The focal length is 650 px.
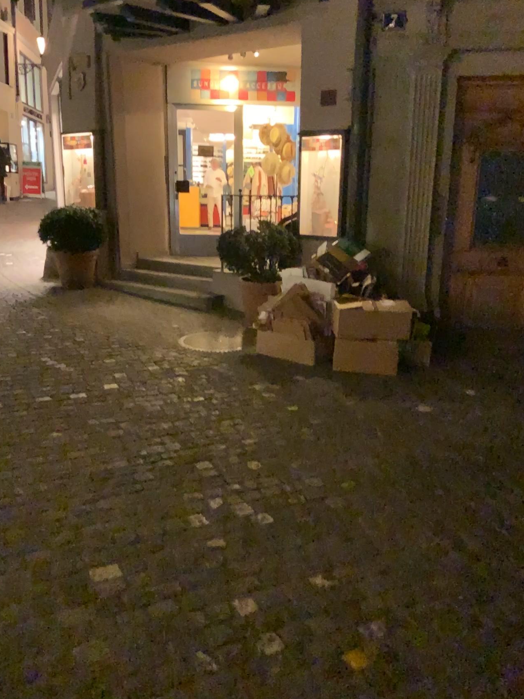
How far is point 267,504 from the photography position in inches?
119

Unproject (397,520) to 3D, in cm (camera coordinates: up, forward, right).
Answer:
(-77, 295, 61)

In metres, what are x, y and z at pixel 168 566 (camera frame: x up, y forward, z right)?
(-0.82, 2.50, -0.35)

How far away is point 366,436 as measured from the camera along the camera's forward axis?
3934 millimetres

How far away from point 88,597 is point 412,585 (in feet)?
3.86

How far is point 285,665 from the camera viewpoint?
78.2 inches

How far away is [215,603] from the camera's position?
2.28 m

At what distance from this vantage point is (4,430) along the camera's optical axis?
372 cm

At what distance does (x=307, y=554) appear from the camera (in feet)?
8.60

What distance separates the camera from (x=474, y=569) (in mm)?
2584

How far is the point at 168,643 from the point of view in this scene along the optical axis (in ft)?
6.79

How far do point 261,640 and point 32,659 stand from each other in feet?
2.27

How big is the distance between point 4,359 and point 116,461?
80.3 inches

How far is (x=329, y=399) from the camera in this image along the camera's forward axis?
15.0 feet

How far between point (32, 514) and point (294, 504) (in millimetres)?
1159

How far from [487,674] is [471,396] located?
2.89m

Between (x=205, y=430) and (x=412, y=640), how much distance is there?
6.52 feet

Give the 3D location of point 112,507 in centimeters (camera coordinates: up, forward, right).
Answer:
(-70, 293, -66)
